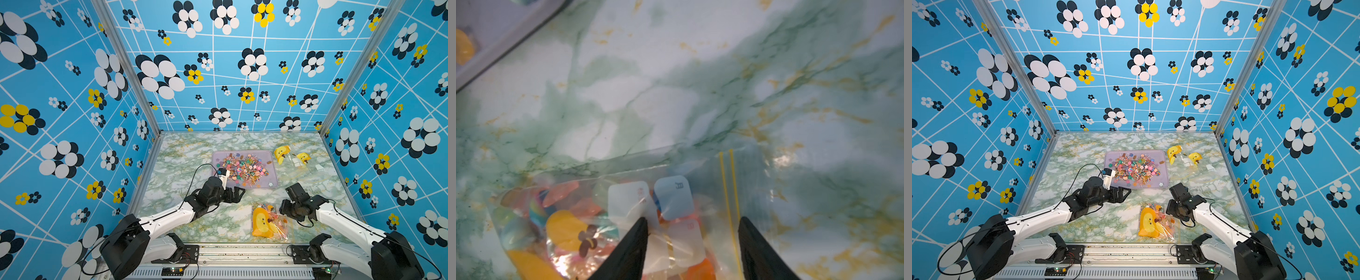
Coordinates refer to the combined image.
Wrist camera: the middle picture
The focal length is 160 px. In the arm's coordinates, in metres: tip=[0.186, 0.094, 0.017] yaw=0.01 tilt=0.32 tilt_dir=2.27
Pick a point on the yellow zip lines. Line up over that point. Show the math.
Yellow zip lines: at (730, 194)
Going straight down, the gripper lands at: (692, 214)
Error right in the picture ≈ 0.023 m
Error up in the picture ≈ 0.018 m
Picture right, in the arm's axes = (cos(yaw), sin(yaw)) = (cos(0.01), sin(0.01)) = (1.000, 0.010)
Picture up, in the arm's axes = (-sin(yaw), cos(yaw)) = (-0.010, 1.000)
Move = error right × picture right + error up × picture up = 0.023 × (1.000, 0.010) + 0.018 × (-0.010, 1.000) = (0.023, 0.018) m
New position = tip + move = (0.186, 0.094) + (0.023, 0.018) = (0.209, 0.112) m
Length of the move = √(0.023² + 0.018²) = 0.029 m
Lined up already (within 0.02 m)? 0.029 ≥ 0.02, so no
